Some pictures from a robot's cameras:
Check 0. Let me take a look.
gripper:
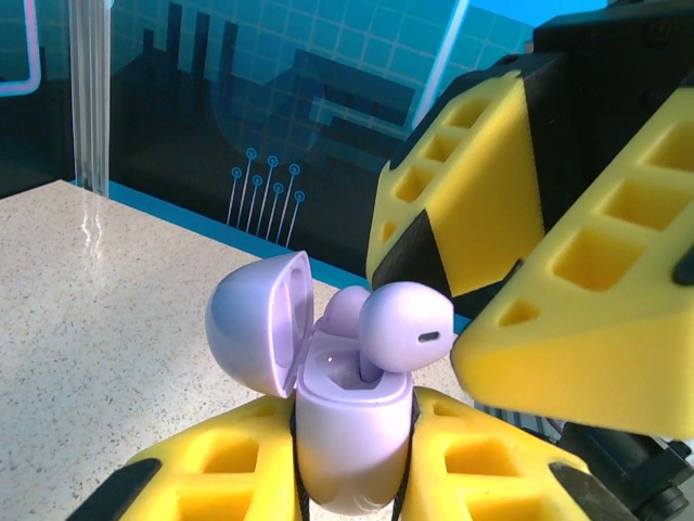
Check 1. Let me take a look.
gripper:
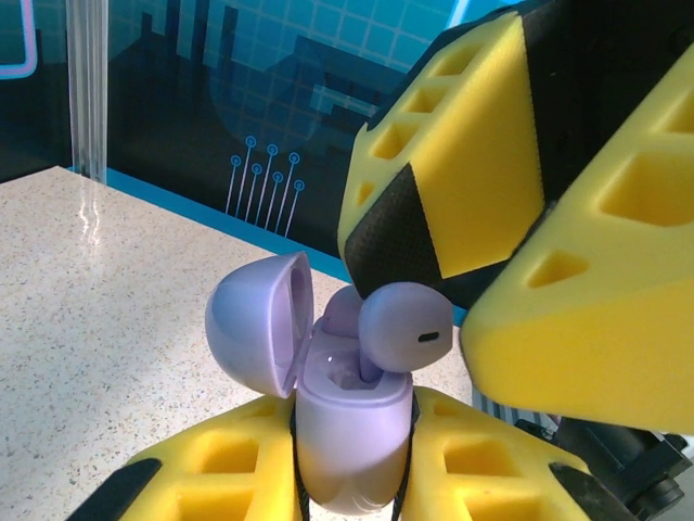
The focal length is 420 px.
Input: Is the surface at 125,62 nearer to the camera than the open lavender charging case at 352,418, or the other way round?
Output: open lavender charging case at 352,418
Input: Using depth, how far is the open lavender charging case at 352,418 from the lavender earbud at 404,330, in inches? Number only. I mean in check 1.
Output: 0.6
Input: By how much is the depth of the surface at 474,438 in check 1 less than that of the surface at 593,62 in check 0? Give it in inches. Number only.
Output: 1.5
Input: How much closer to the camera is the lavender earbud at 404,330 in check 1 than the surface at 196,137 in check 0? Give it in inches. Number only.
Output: 23.7
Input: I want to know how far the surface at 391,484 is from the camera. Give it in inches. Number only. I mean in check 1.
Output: 2.7
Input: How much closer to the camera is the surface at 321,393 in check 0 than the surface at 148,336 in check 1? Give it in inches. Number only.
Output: 14.8
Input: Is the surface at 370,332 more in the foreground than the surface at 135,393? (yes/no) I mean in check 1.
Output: Yes.
